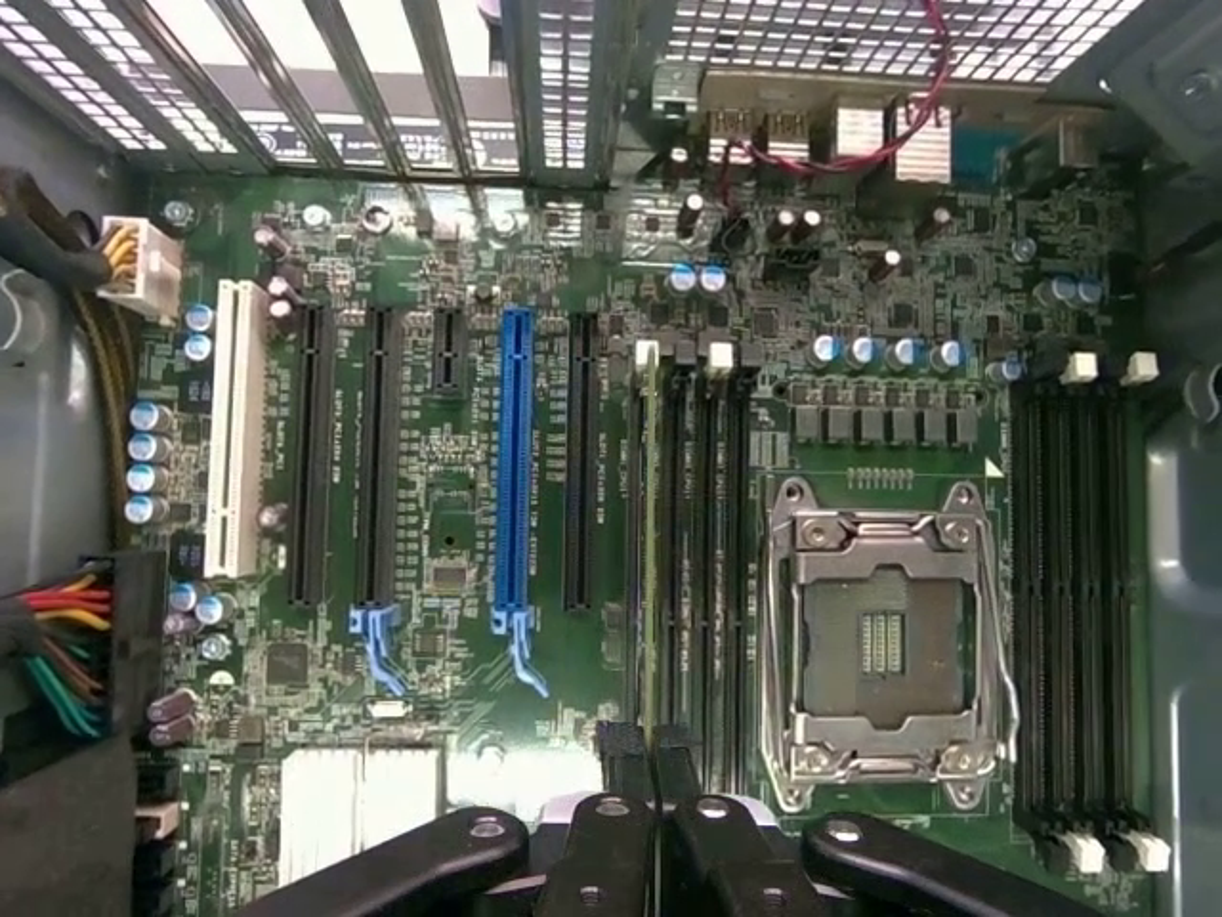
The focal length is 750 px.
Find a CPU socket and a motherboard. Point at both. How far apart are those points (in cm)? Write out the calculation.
CPU socket: pixel (888, 686), depth ≈ 23.5 cm
Motherboard: pixel (760, 469), depth ≈ 23.9 cm
Difference across the image ≈ 7.9 cm
Depth difference = 23.9 − 23.5 = 0.4 cm
Straight-line distance = √(difference across the image² + depth difference²) = √(7.9² + 0.4²) = 7.9 cm
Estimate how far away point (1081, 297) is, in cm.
24.3
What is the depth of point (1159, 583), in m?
0.24
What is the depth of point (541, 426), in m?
0.23
